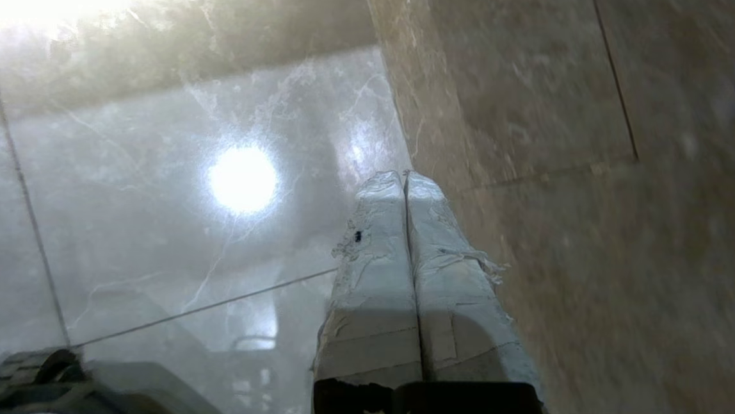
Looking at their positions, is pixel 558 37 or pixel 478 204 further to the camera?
pixel 478 204

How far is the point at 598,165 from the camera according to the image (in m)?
0.303

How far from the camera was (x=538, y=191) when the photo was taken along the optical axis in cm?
37.6

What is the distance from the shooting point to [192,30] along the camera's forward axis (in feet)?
2.033

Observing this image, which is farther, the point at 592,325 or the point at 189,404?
the point at 189,404

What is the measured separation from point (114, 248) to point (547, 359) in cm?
58.3

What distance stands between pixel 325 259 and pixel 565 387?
0.369 metres

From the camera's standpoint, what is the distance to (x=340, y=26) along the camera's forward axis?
667 millimetres

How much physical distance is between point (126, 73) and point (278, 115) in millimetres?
225

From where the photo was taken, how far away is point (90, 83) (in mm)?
590

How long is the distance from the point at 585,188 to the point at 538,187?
0.182 feet

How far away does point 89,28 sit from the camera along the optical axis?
0.593 m

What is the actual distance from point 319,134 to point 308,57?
0.125m

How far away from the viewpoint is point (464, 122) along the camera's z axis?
47.2cm

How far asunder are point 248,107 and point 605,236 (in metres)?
0.513

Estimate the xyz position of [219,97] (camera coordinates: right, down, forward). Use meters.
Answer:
(-0.224, -0.165, 0.623)

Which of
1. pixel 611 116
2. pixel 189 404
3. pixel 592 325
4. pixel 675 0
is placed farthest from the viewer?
pixel 189 404

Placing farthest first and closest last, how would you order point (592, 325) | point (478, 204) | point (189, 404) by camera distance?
point (189, 404) → point (478, 204) → point (592, 325)

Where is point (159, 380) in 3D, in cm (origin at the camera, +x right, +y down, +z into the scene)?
(-30.2, 25.4, 59.3)

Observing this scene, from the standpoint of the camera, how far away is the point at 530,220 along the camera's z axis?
1.316 feet

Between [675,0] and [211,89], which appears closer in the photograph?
[675,0]

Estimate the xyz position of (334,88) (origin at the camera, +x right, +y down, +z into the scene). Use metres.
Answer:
(-0.052, -0.189, 0.659)

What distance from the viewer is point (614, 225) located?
0.305 meters
